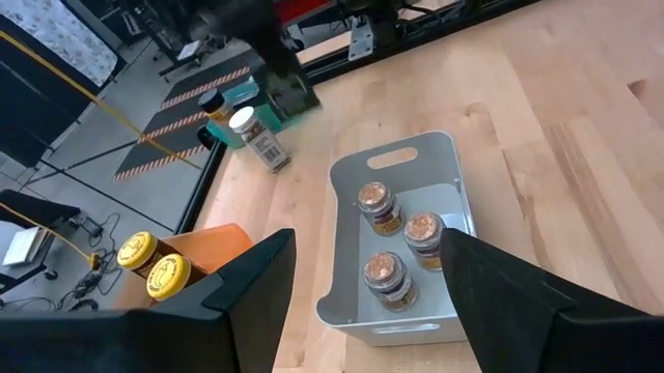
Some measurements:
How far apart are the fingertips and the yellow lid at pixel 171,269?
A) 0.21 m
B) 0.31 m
B)
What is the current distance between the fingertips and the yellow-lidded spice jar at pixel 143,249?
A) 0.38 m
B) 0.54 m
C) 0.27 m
A)
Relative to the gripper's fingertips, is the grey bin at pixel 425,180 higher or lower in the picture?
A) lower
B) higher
B)
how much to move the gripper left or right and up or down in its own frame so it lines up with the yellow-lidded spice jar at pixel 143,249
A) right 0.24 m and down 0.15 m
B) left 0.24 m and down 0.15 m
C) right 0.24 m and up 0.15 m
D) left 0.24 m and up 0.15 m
B)
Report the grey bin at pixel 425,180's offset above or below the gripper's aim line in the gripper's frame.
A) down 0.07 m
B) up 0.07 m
A)
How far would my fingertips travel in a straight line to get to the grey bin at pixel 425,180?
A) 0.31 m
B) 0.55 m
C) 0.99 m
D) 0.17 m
A)
